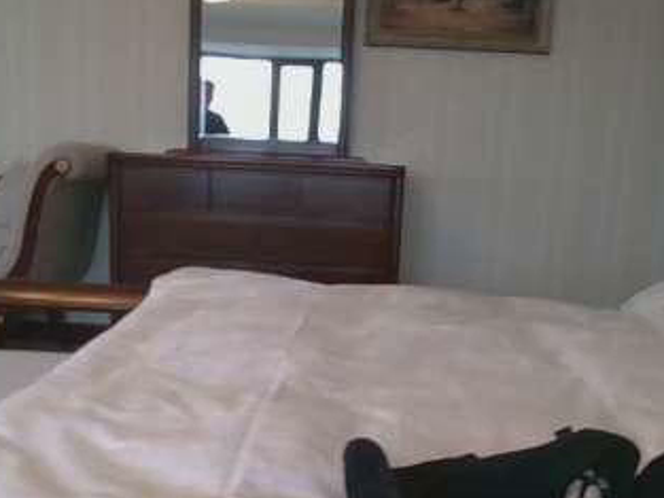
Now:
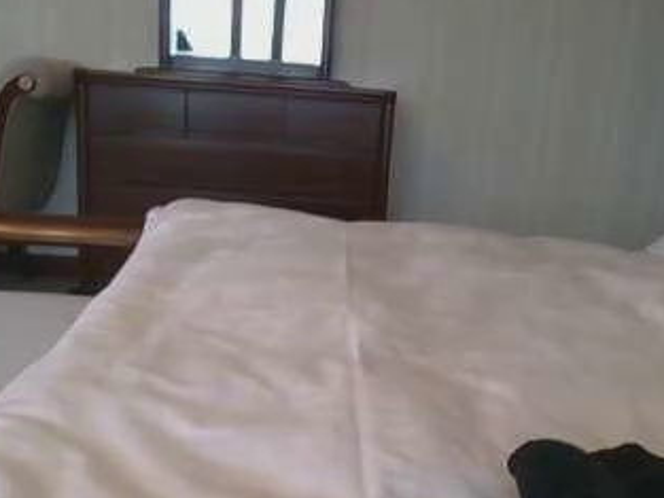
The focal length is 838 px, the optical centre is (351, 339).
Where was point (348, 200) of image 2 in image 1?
[363, 267]
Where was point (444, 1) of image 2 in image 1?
[454, 81]
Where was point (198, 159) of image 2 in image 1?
[221, 232]
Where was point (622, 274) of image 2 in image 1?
[563, 327]
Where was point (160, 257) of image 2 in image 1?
[145, 315]
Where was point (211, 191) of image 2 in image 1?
[227, 261]
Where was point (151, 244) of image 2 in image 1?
[145, 305]
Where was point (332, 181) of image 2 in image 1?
[346, 250]
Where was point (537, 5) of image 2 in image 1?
[543, 82]
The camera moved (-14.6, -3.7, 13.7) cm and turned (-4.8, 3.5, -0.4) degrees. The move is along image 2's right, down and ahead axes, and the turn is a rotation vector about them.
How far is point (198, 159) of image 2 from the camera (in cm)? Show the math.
In image 1: (221, 232)
Lens distortion: small
Corrected for the turn = (221, 232) rotated by (4.8, -3.5, 0.4) degrees = (167, 157)
Parallax in x = 167 - 198 = -31 px
Pixels from centre = 167 - 351 = -184 px
Depth = (focal length × move right - pixels from centre × move ahead) / parallax = (838 × (-14.6) - (-184) × 13.7) / (-31) = (-12234.8 - (-2520.8)) / (-31) = -9714 / (-31) = 313.4 cm
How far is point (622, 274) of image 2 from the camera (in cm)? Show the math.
In image 1: (563, 327)
Lens distortion: small
Corrected for the turn = (563, 327) rotated by (4.8, -3.5, 0.4) degrees = (510, 258)
Parallax in x = 510 - 622 = -112 px
Pixels from centre = 510 - 351 = 159 px
Depth = (focal length × move right - pixels from centre × move ahead) / parallax = (838 × (-14.6) - 159 × 13.7) / (-112) = (-12234.8 - 2178.3) / (-112) = -14413.1 / (-112) = 128.7 cm
